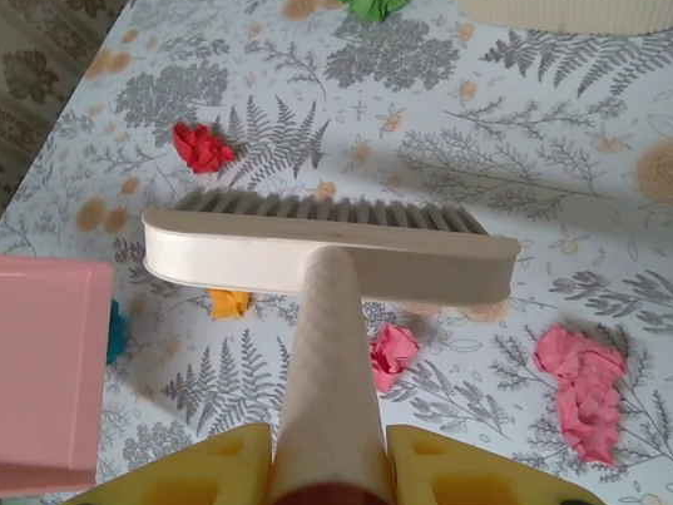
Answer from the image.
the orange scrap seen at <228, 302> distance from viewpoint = 38.3 centimetres
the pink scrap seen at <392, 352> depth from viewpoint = 31.2 centimetres
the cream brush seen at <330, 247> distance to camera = 18.3 centimetres
